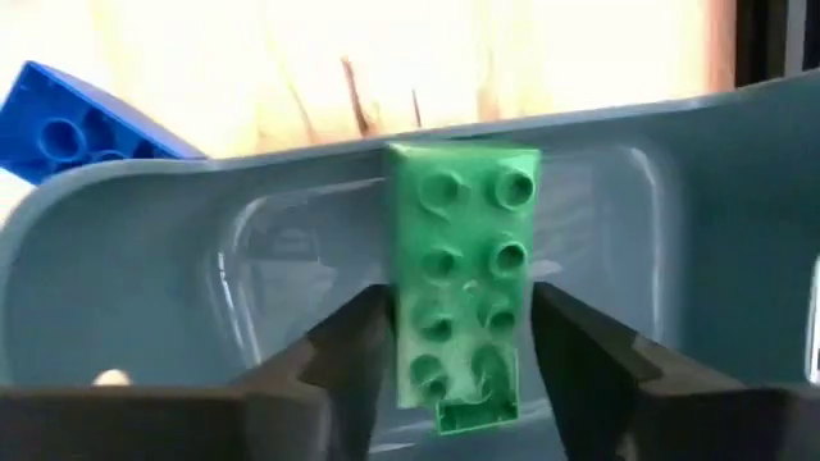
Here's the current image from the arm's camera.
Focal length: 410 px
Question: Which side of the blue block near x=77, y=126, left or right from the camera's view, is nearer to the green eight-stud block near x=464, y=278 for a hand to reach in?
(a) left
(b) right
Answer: b

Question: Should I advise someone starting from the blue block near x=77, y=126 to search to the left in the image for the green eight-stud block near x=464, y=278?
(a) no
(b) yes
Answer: a

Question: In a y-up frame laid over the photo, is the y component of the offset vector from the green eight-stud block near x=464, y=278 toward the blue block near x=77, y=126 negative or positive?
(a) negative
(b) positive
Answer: b

